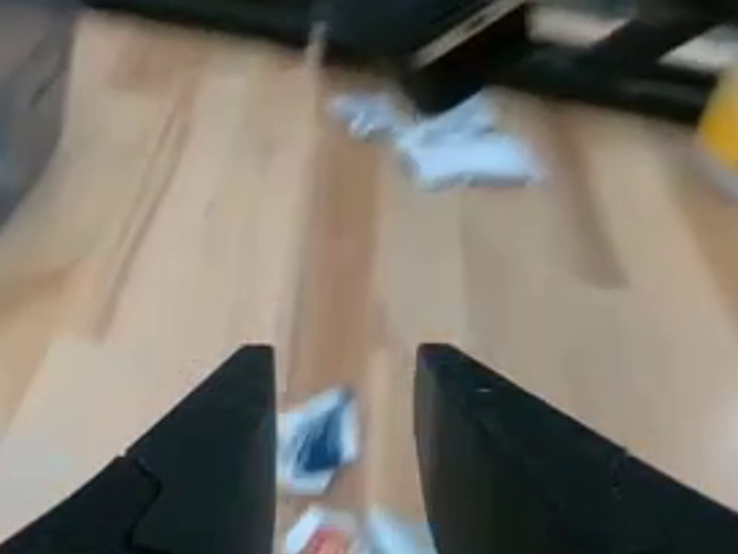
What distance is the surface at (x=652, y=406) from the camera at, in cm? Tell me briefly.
Seen from the camera, the surface at (x=652, y=406) lies at a depth of 39.5 cm.
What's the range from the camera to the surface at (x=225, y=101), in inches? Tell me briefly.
The distance from the camera to the surface at (x=225, y=101) is 21.0 in.
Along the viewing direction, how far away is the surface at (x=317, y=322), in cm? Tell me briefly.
The surface at (x=317, y=322) lies at roughly 38.9 cm from the camera.
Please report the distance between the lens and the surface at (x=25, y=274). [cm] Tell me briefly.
Measured from the camera, the surface at (x=25, y=274) is 37.3 cm away.
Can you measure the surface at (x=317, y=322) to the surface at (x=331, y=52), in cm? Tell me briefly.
From the surface at (x=317, y=322) to the surface at (x=331, y=52) it is 28.8 cm.
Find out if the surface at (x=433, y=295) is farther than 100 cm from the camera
no
